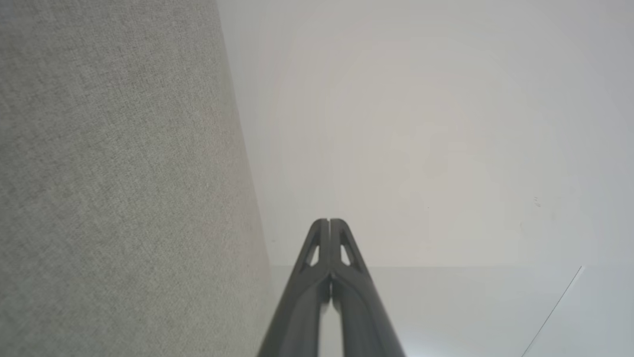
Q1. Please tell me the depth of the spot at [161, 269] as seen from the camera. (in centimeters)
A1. 20.4 centimeters

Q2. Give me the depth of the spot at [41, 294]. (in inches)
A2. 5.2 inches

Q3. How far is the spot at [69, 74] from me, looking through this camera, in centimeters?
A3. 14.5 centimeters

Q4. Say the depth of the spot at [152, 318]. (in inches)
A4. 7.6 inches

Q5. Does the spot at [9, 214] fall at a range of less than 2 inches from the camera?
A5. no

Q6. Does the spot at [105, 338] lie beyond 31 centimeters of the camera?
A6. no

